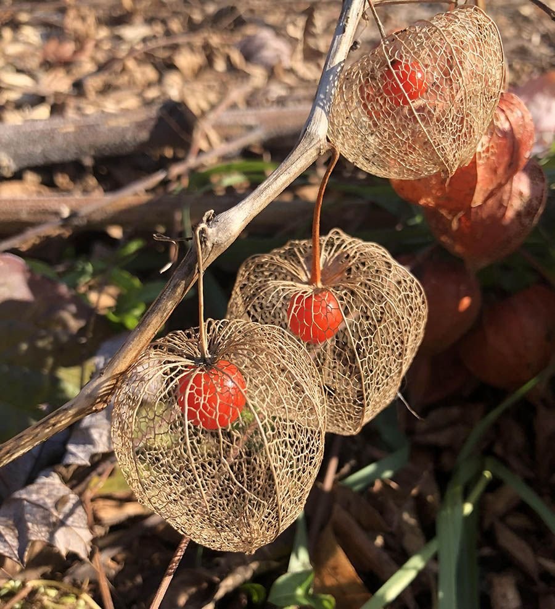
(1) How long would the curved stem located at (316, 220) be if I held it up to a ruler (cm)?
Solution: 3.0
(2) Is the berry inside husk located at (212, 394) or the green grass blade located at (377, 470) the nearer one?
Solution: berry inside husk
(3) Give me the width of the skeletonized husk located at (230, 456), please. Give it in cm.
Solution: 4.3
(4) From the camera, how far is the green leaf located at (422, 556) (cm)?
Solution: 26.3
